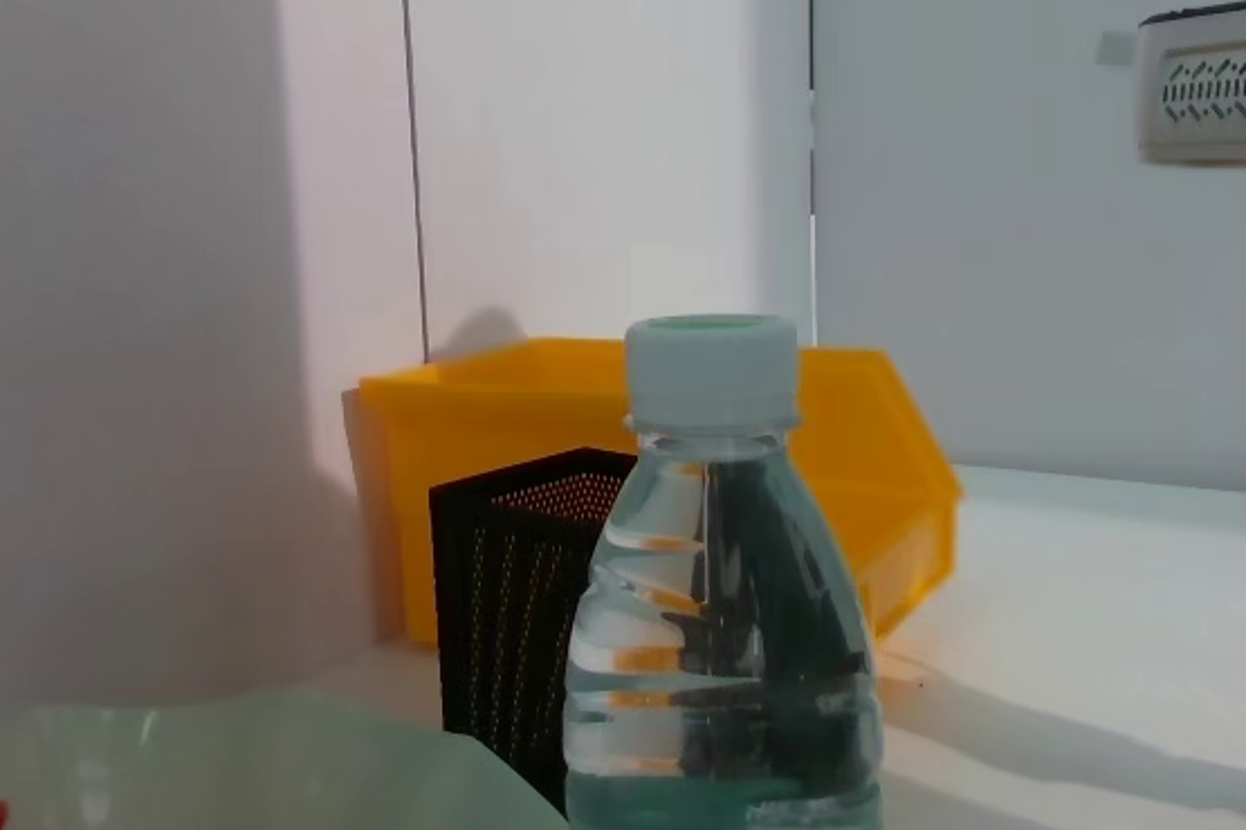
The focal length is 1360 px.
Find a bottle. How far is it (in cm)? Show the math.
Pixel: (721, 709)
Edge pixels: (580, 603), (858, 603)
Apparent size = 858 - 580 = 278 px
True size ~ 5.0 cm
Distance from the camera = focal length * true size / apparent size = 1360 * 5.0 / 278 = 24.5 cm
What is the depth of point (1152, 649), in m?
0.575
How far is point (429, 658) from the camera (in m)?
0.587
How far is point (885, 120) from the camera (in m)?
0.934
